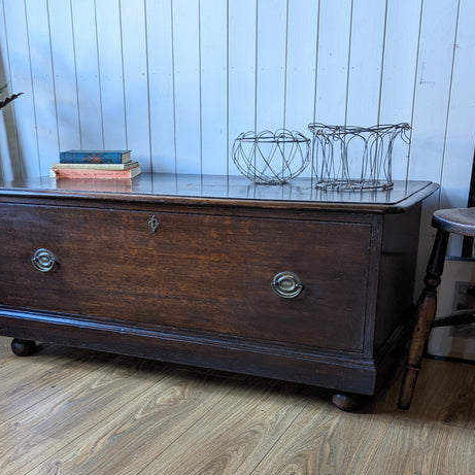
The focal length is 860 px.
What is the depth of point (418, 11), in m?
2.284
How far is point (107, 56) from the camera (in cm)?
267.8
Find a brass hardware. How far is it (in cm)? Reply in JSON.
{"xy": [286, 284], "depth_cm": 205.7}
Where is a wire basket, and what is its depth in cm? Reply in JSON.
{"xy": [354, 155], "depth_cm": 243.8}
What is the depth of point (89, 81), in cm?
273.2
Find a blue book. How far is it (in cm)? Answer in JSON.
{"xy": [95, 157], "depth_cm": 252.1}
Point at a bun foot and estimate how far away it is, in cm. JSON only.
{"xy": [347, 401], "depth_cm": 207.1}
